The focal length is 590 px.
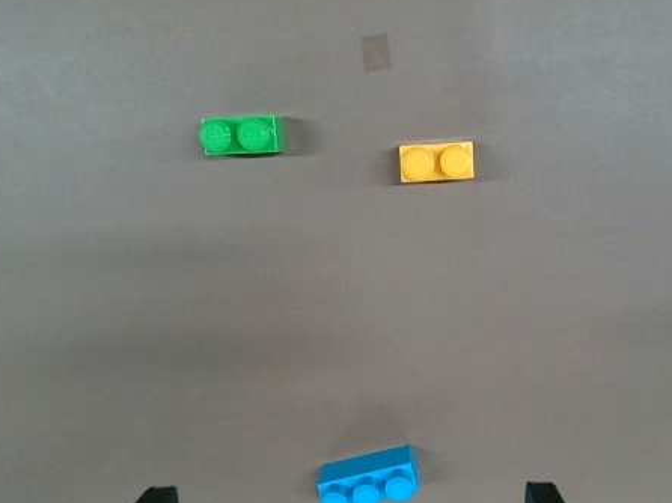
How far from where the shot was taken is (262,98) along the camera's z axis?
539mm

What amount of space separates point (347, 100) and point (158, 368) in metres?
0.320

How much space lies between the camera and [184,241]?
57.1 cm

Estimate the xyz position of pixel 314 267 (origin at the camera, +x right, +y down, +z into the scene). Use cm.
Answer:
(-1.9, 1.5, 56.1)

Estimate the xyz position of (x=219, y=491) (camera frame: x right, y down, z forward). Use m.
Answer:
(-0.121, 0.252, 0.614)

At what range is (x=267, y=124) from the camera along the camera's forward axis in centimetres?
50.0

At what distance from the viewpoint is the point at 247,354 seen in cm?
58.3

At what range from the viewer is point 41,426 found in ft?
2.040

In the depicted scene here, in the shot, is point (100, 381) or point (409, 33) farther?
point (100, 381)

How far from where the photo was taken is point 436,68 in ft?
1.695

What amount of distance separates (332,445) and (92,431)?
0.247m

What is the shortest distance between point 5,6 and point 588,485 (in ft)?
2.341

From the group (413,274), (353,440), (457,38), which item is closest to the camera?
(457,38)

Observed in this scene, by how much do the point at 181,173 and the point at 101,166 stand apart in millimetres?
75

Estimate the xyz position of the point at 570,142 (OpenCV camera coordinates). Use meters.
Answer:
(0.212, -0.099, 0.513)

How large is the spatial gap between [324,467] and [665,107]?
473 mm

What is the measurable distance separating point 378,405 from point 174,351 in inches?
8.27

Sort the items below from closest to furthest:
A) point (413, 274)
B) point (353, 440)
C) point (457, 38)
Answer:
1. point (457, 38)
2. point (413, 274)
3. point (353, 440)

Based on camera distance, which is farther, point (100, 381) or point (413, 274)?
point (100, 381)

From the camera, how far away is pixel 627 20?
49.0 centimetres

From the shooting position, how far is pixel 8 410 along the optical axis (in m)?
0.622

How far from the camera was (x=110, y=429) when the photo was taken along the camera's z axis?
0.614 metres

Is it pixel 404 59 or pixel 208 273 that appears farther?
pixel 208 273
